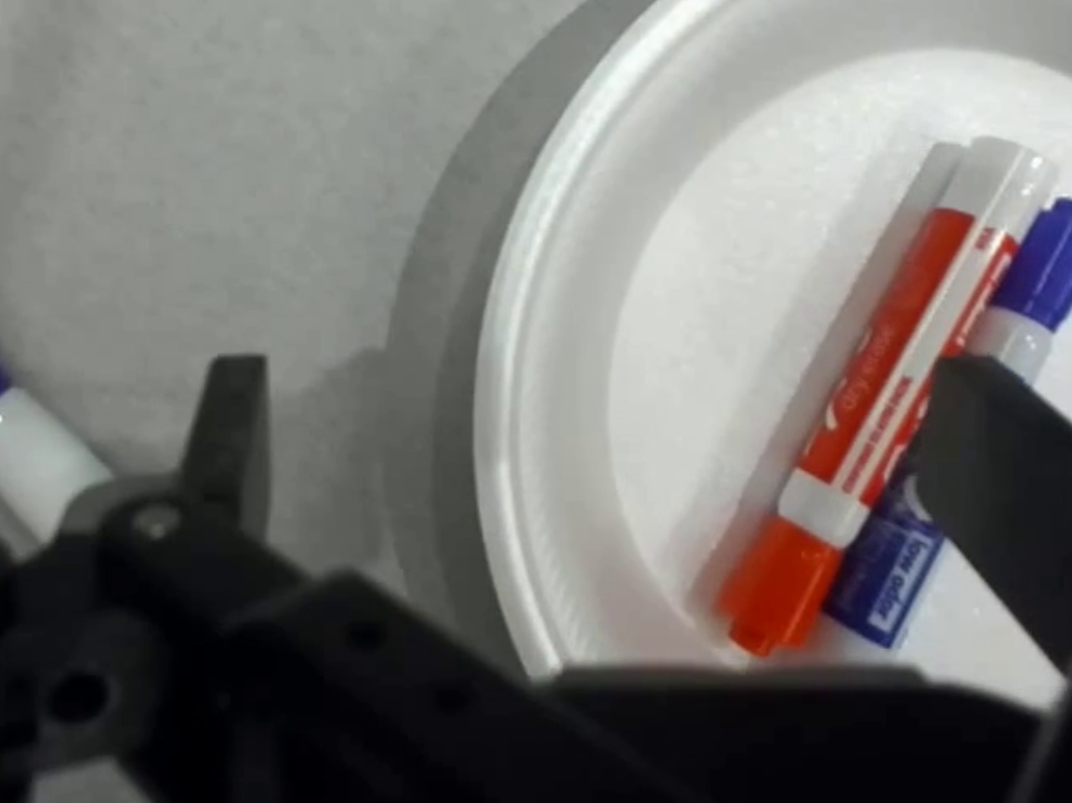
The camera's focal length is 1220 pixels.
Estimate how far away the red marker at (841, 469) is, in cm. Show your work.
True size ≈ 12.0 cm
Edge pixels: (745, 647), (1018, 146)
Size in pixels = √((1018 - 745)² + (647 - 146)²) = 571 px
Depth = focal length · true size / size in pixels = 1220 · 12.0 / 571 = 25.6 cm
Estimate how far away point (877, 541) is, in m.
0.259
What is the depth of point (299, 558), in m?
0.261
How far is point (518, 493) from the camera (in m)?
0.240
